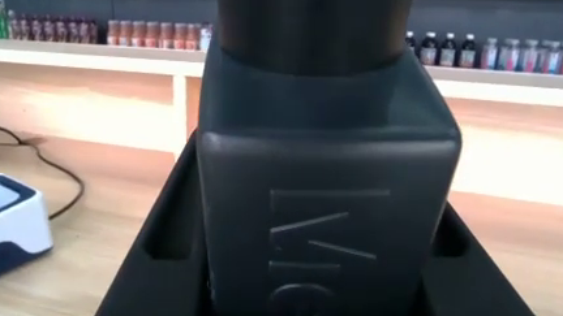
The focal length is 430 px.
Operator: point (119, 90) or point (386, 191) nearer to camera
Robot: Between point (119, 90) and point (386, 191), the one more in the foreground is point (386, 191).
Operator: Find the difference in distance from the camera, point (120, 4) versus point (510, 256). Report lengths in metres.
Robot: Relative to the camera, point (120, 4) is deeper than point (510, 256) by 1.879 metres.
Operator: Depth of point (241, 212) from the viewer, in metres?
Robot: The depth at point (241, 212) is 0.066 metres.
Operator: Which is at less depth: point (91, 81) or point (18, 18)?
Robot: Of point (91, 81) and point (18, 18), the shallower in depth is point (91, 81).
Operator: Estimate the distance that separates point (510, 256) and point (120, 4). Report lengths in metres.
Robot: Point (510, 256) and point (120, 4) are 2.425 metres apart.
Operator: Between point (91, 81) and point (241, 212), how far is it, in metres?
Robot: Between point (241, 212) and point (91, 81), the distance is 0.726 metres.
